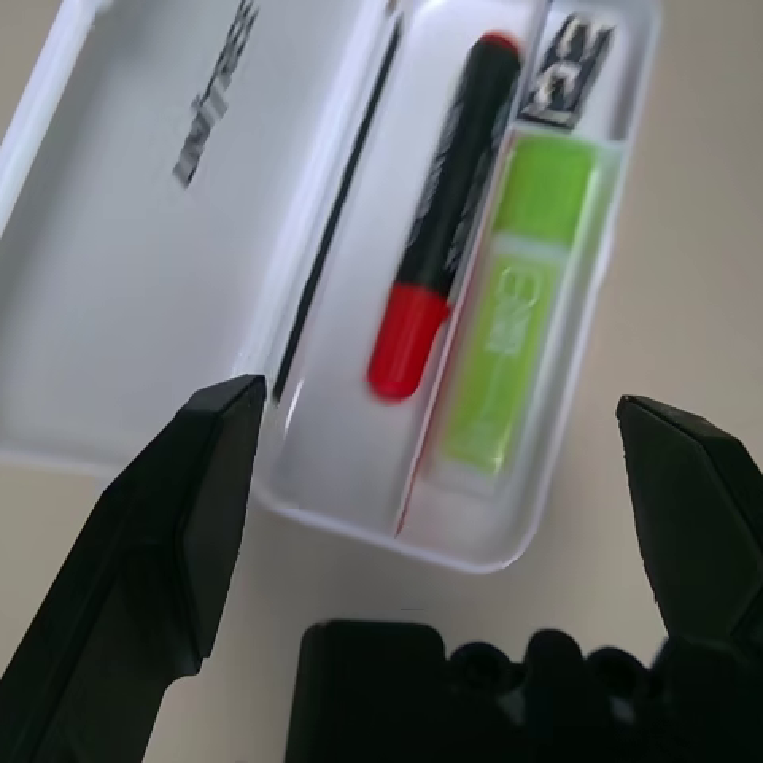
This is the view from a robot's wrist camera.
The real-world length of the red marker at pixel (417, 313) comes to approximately 4.8 inches.
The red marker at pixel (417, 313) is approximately 0.7 inches in width.
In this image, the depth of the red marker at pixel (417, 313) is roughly 7.2 inches.
